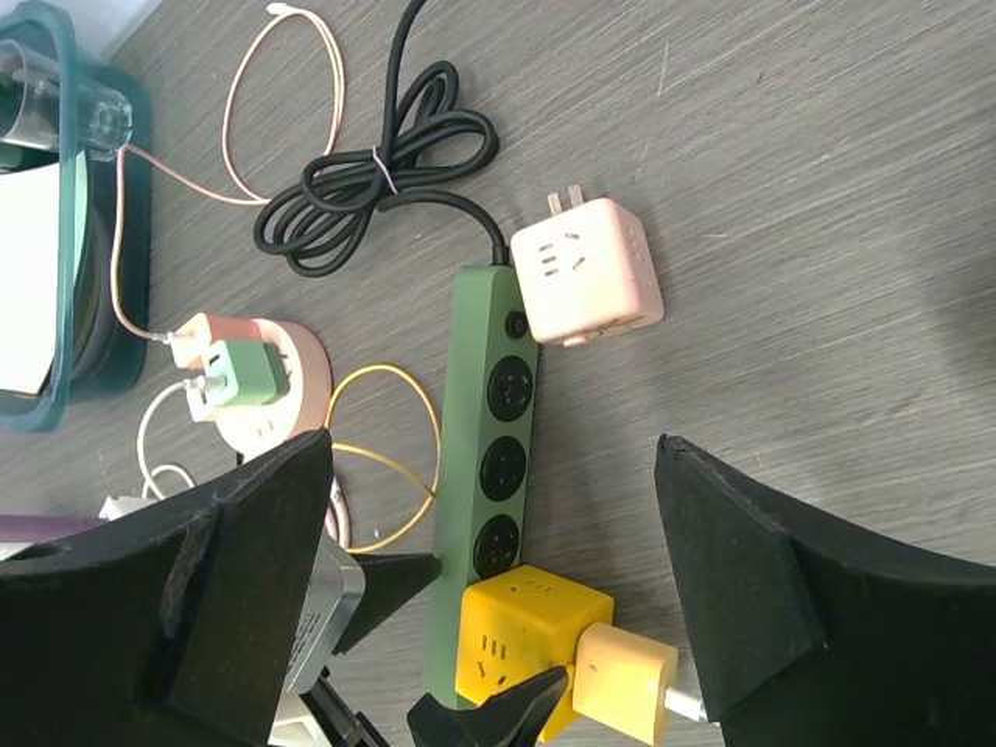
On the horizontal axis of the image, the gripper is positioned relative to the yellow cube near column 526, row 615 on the left.
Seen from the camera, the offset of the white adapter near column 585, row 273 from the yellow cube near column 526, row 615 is 2.7cm to the right, 16.7cm up and 1.5cm back.
